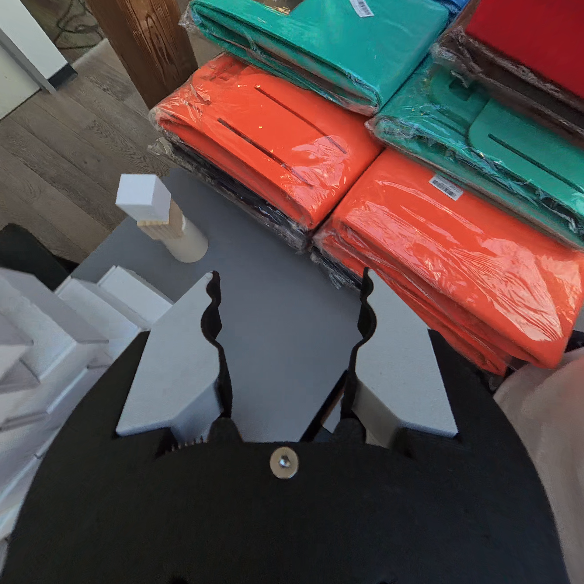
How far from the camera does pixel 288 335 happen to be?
0.495 m

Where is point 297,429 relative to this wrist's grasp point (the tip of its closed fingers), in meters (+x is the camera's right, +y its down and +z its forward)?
(0.011, 0.270, 0.302)

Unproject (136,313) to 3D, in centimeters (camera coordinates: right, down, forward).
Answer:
(-28.1, 3.8, 44.3)

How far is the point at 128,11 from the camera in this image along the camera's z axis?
624mm

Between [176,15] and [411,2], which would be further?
[176,15]

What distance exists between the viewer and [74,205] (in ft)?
4.497

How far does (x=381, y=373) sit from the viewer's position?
0.240 ft

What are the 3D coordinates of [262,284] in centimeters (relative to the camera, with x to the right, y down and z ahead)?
(-6.2, -1.5, 51.8)

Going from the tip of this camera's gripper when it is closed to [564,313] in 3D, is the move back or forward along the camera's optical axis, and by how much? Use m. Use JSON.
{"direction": "forward", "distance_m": 0.170}

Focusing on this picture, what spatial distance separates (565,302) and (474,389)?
408mm

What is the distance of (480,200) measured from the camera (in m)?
0.364

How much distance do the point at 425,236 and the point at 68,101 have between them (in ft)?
7.527

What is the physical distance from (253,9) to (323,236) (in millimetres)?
365

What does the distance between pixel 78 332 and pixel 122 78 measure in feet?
6.922

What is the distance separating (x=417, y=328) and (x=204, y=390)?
0.074 meters

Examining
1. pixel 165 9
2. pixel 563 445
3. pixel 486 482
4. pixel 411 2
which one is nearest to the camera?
pixel 486 482

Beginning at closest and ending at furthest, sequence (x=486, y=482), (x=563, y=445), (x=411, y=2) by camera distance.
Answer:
(x=486, y=482)
(x=563, y=445)
(x=411, y=2)

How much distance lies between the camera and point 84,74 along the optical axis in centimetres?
159.7

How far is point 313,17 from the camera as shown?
1.226 feet

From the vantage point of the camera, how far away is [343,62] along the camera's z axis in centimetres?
35.0

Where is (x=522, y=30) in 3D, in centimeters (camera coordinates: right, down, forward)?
(26.9, -30.5, 28.6)

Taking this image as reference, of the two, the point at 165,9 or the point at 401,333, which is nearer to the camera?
the point at 401,333

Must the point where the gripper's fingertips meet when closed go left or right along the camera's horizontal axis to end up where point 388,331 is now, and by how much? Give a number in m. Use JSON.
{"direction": "right", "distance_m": 0.035}

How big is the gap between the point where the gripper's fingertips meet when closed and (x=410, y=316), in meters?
0.078

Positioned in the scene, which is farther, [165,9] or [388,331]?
[165,9]

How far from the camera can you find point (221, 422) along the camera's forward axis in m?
0.061

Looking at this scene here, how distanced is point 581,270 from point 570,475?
0.273m
